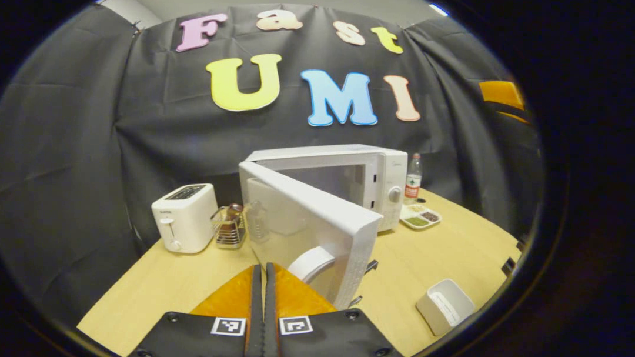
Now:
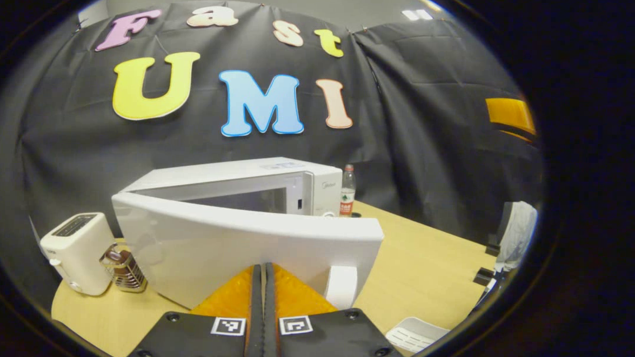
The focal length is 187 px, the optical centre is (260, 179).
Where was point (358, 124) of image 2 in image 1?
[426, 117]
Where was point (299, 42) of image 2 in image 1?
[361, 41]
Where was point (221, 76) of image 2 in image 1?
[303, 74]
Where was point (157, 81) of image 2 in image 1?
[248, 79]
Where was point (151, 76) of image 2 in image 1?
[242, 74]
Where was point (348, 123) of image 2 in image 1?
[416, 116]
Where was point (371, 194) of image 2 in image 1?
[438, 184]
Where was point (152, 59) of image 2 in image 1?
[240, 60]
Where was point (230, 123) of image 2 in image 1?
[315, 115]
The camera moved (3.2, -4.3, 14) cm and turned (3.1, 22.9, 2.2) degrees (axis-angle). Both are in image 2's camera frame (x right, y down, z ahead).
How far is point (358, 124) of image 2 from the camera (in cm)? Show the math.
Match in image 1: (426, 117)
Lens distortion: too large to triangulate
Depth by eye ≈ 91.0 cm
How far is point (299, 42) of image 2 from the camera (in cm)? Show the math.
Match in image 1: (361, 41)
Lens distortion: too large to triangulate
Depth by eye ≈ 73.6 cm
